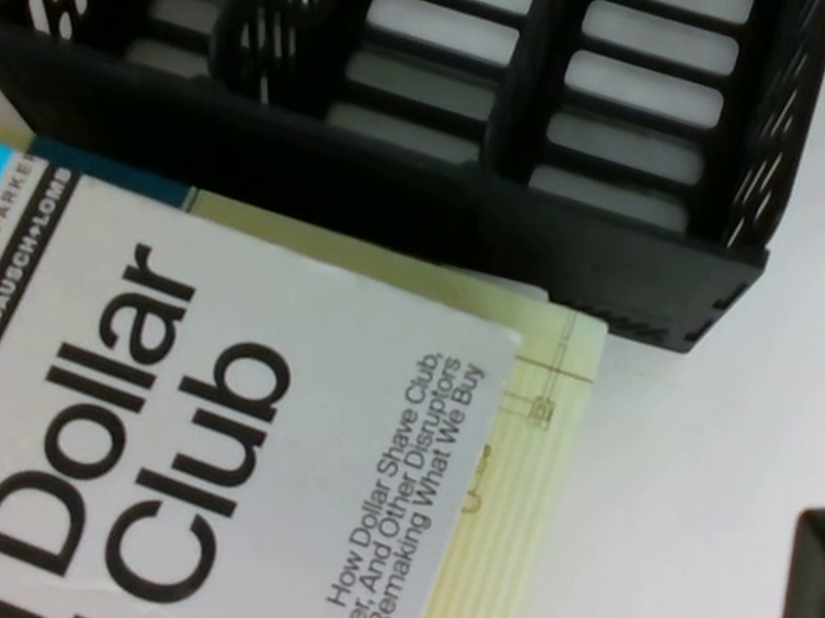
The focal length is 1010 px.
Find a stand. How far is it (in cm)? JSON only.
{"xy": [429, 205], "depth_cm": 29.9}
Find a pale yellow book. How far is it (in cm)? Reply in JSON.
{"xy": [514, 541], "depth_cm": 23.5}
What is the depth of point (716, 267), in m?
0.28
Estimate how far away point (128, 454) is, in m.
0.22
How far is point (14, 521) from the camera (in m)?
0.21
